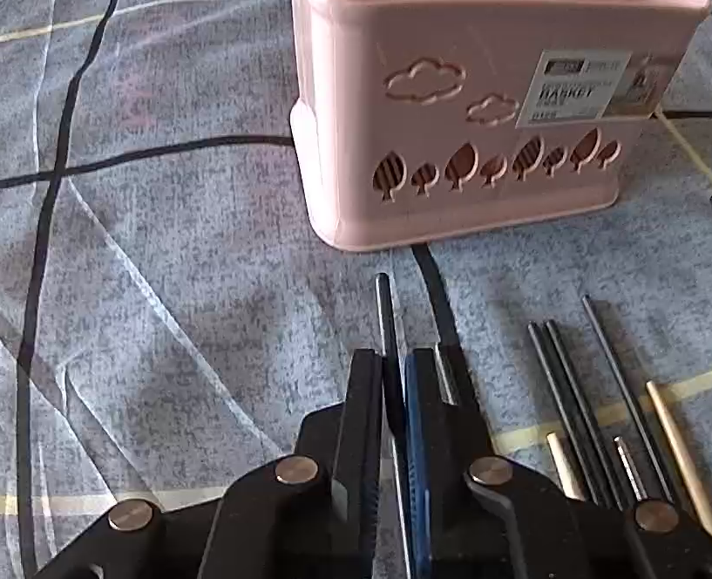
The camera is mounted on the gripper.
The z-distance from the camera to the point at (678, 463) is 6.6 inches.
The depth of the point at (546, 372) is 7.3 inches.
The point at (619, 458) sits 6.7 inches from the camera.
